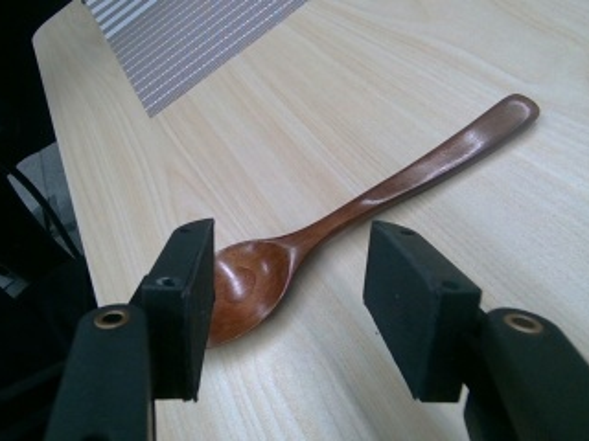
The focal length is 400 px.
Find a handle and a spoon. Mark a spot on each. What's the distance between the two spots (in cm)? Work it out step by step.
Handle: at (514, 114), depth ~ 16.2 cm
Spoon: at (256, 265), depth ~ 17.0 cm
Difference across the image ~ 12.2 cm
Depth difference = 17.0 - 16.2 = 0.8 cm
Total distance = sqrt(difference across the image**2 + depth difference**2) = sqrt(12.2**2 + 0.8**2) = 12.2 cm
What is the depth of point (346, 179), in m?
0.188
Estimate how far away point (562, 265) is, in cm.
13.5
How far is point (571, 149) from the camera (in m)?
0.153
